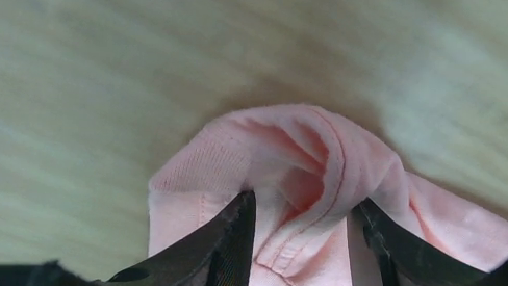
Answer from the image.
> What distance is the cloth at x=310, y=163 from the robot's fingertips, in meters?
0.018 meters
